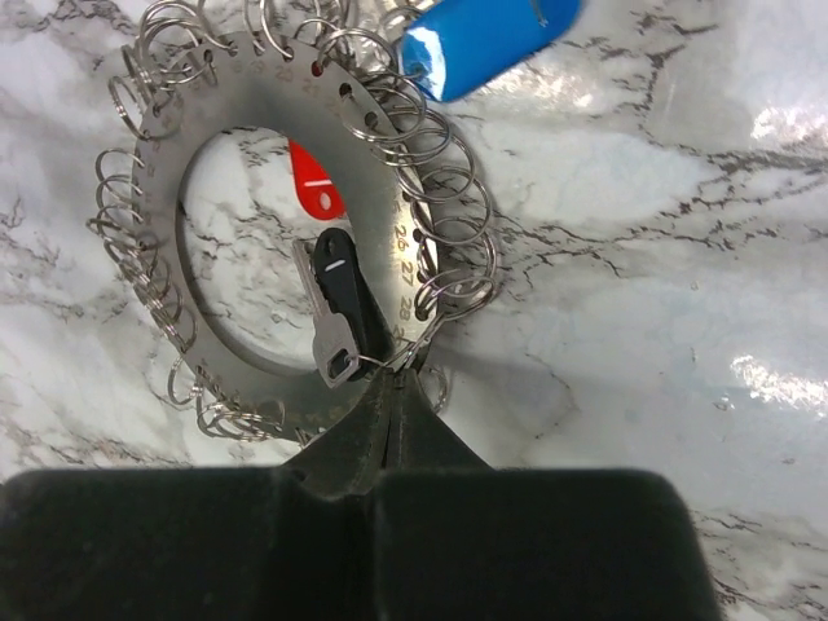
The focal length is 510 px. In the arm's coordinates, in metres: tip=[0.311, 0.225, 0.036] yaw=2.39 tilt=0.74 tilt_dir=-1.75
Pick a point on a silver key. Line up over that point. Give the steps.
Silver key: pixel (334, 343)
Going straight down, the gripper lands at: (421, 362)
Error right in the image ~ -0.027 m
Error up in the image ~ 0.006 m
Image right, in the arm's axes = (cos(yaw), sin(yaw)) = (cos(2.39), sin(2.39)) = (-0.731, 0.683)
Image up, in the arm's axes = (-sin(yaw), cos(yaw)) = (-0.683, -0.731)
Move = error right * image right + error up * image up = -0.027 * (-0.731, 0.683) + 0.006 * (-0.683, -0.731) = (0.016, -0.023) m
New position = tip + move = (0.311, 0.225) + (0.016, -0.023) = (0.327, 0.202) m
Length of the move = sqrt(0.016**2 + (-0.023)**2) = 0.028 m
Lined up already (within 0.02 m)? 0.028 >= 0.02, so no
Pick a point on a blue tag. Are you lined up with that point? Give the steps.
Blue tag: pixel (463, 42)
Going straight down, the gripper lands at: (421, 362)
Error right in the image ~ 0.015 m
Error up in the image ~ 0.091 m
Image right, in the arm's axes = (cos(yaw), sin(yaw)) = (cos(2.39), sin(2.39)) = (-0.731, 0.683)
Image up, in the arm's axes = (-sin(yaw), cos(yaw)) = (-0.683, -0.731)
Move = error right * image right + error up * image up = 0.015 * (-0.731, 0.683) + 0.091 * (-0.683, -0.731) = (-0.073, -0.056) m
New position = tip + move = (0.311, 0.225) + (-0.073, -0.056) = (0.238, 0.169) m
Length of the move = sqrt((-0.073)**2 + (-0.056)**2) = 0.092 m
Lined up (within 0.02 m)? 0.092 >= 0.02, so no
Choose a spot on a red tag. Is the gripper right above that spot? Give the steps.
Red tag: pixel (320, 199)
Going straight down, the gripper lands at: (421, 362)
Error right in the image ~ -0.035 m
Error up in the image ~ 0.051 m
Image right, in the arm's axes = (cos(yaw), sin(yaw)) = (cos(2.39), sin(2.39)) = (-0.731, 0.683)
Image up, in the arm's axes = (-sin(yaw), cos(yaw)) = (-0.683, -0.731)
Move = error right * image right + error up * image up = -0.035 * (-0.731, 0.683) + 0.051 * (-0.683, -0.731) = (-0.009, -0.061) m
New position = tip + move = (0.311, 0.225) + (-0.009, -0.061) = (0.302, 0.164) m
Length of the move = sqrt((-0.009)**2 + (-0.061)**2) = 0.062 m
Lined up (within 0.02 m)? 0.062 >= 0.02, so no
